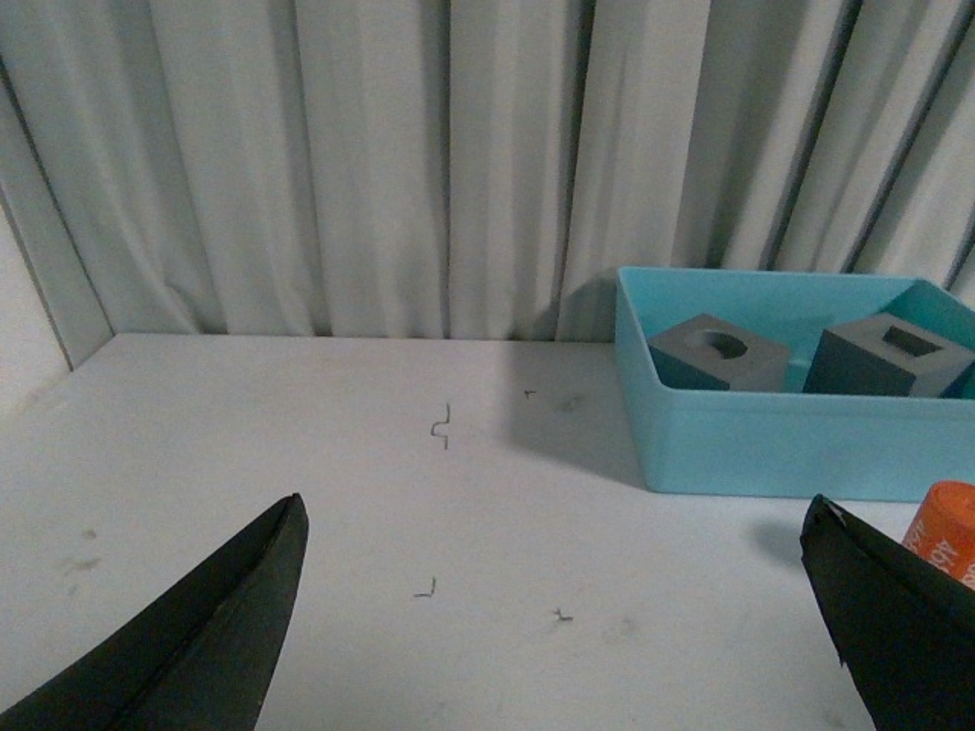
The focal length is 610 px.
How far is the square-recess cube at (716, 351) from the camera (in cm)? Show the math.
Real span ≈ 11.5 cm
Edge pixels: (649, 349), (787, 355)
Apparent span = √((787 − 649)² + (355 − 349)²) = 138 px
Depth = focal length × real span ÷ apparent span = 610 × 11.5 ÷ 138 = 50.8 cm
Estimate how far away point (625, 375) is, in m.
0.572
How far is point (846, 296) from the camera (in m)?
0.615
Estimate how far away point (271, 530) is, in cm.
8.7
